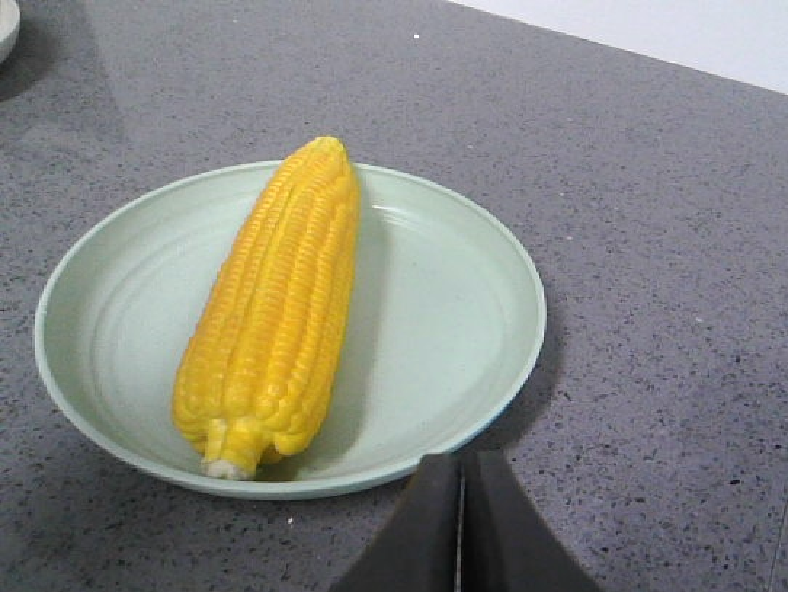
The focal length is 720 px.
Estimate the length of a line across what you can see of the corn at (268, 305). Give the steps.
Real size ≈ 4.8 cm
Opposite edges: (211, 293), (345, 323)
Size in the image = √((345 - 211)² + (323 - 293)²) = 137 px
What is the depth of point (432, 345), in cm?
28.5
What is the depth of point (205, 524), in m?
0.229
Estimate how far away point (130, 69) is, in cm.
44.8
